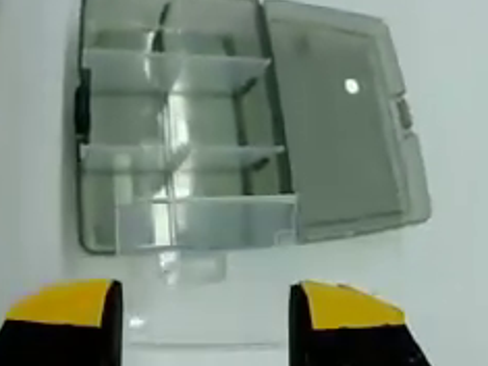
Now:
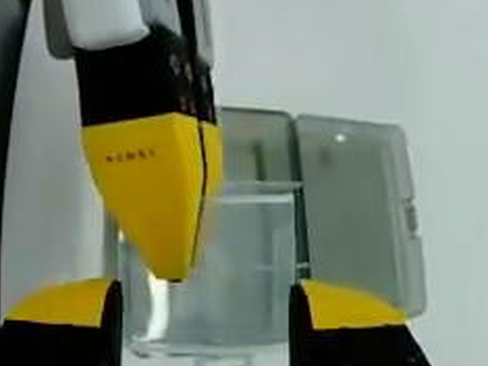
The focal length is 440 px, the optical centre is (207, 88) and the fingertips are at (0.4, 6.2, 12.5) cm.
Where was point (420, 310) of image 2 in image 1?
[424, 217]
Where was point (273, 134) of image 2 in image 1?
[240, 19]
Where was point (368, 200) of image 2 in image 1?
[354, 92]
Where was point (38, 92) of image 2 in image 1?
out of view
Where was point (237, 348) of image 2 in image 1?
[211, 250]
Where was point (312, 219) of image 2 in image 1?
[289, 105]
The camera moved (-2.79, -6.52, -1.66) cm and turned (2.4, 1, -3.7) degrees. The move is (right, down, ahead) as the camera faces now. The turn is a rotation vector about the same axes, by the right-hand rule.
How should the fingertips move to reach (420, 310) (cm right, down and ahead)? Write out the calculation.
Match in image 1: (424, 217)
Lens distortion: too large to triangulate
Depth by eye ~ 28.3 cm
Right of the camera ~ 16.7 cm
Down from the camera ~ 17.4 cm
Offset = (right, down, depth) - fingertips = (16.7, 17.4, 28.3) - (0.4, 6.2, 12.5) = (16.3, 11.2, 15.8) cm
Would closing now pinch that exact spot? no
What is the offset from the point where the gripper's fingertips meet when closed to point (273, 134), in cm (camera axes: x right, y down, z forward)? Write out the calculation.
Match in image 1: (240, 19)
Lens distortion: small
Without the rotation = (240, 19) rotated by (-2.4, -1, 3.7) degrees = (236, 40)
Disparity in y = 40 - 134 = -94 px
Pixels from centre = 40 - 88 = -48 px
Depth = (focal length * move down - pixels from centre * move ahead) / disparity = (440 * (-6.52) - (-48) * (-1.66)) / (-94) = (-2868.8 - 79.68) / (-94) = -2948.48 / (-94) = 31.4 cm
Right of the camera = (x - centre x) * depth / focal length = (273 - 207) * 31.4 / 440 = 4.7 cm
Down from the camera = (y - centre y) * depth / focal length = (134 - 88) * 31.4 / 440 = 3.3 cm
Offset = (right, down, depth) - fingertips = (4.7, 3.3, 31.4) - (0.4, 6.2, 12.5) = (4.3, -2.9, 18.9) cm
Would closing now pinch that exact spot? no
